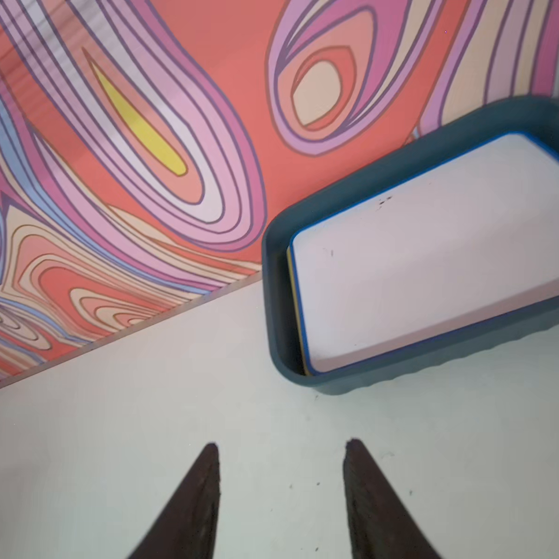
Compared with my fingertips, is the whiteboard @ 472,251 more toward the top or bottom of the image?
The whiteboard @ 472,251 is closer to the top edge than the fingertips.
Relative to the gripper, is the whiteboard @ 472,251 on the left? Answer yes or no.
No.
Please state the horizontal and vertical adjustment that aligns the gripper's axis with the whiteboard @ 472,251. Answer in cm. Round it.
The gripper should go 19 cm right and 3 cm down.
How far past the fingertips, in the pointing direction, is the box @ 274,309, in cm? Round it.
23 cm along the approach axis.
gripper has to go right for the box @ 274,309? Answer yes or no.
No.
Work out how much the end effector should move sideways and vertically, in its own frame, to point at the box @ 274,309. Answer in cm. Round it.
To center the box @ 274,309 on the tool axis, the gripper moves 2 cm left and 9 cm down.
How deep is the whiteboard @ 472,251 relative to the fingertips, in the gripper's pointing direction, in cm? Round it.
About 24 cm along the axis.
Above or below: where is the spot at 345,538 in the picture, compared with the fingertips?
In the picture, the spot at 345,538 is below the fingertips.
